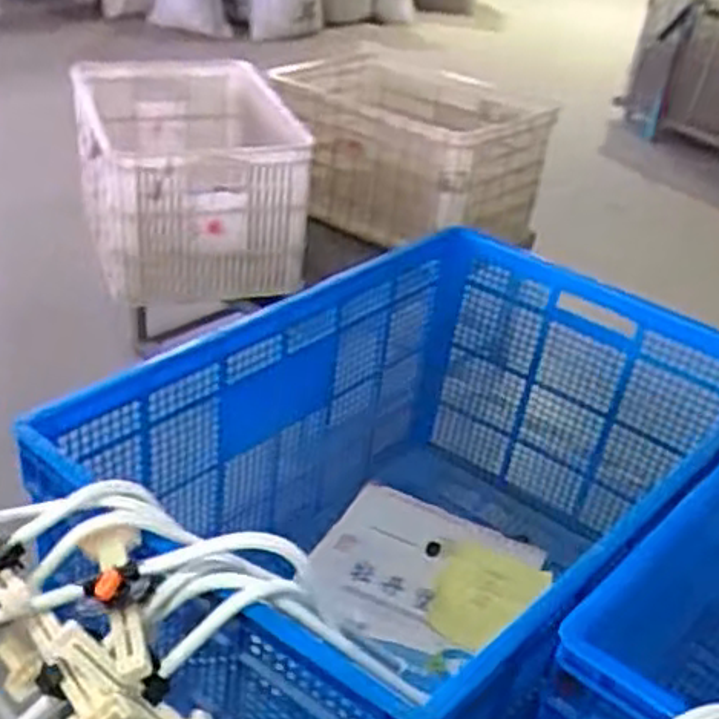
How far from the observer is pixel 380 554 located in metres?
1.908

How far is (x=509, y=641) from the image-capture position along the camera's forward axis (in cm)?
98.1

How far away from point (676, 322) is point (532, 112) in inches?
30.87

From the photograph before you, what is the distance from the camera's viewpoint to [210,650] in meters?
1.070

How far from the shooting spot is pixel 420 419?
88.12 inches

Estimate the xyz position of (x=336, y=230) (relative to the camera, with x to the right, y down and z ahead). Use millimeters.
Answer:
(-64, -333, 2487)

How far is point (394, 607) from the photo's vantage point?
179.7 cm

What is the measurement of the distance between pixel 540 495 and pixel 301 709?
1.134m

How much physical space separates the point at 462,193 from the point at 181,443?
41.42 inches

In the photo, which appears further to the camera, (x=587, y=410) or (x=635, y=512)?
(x=587, y=410)

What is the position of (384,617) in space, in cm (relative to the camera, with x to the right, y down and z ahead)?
(4.9, 50.5, 177.6)

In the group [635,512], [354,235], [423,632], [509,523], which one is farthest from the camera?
[354,235]

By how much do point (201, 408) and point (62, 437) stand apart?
295 mm

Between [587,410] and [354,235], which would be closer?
[587,410]

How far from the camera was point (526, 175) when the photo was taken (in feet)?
7.960

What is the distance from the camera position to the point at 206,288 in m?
2.082

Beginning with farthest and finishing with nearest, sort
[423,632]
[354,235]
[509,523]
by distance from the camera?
[354,235], [509,523], [423,632]

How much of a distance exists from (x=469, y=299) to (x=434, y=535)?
1.643 ft

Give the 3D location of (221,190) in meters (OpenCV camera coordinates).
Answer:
(-0.284, -0.341, 1.927)

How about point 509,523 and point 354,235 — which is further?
point 354,235

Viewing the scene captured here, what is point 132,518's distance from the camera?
1.017 meters

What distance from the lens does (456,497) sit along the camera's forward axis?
2.146 metres

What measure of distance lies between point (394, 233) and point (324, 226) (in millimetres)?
215
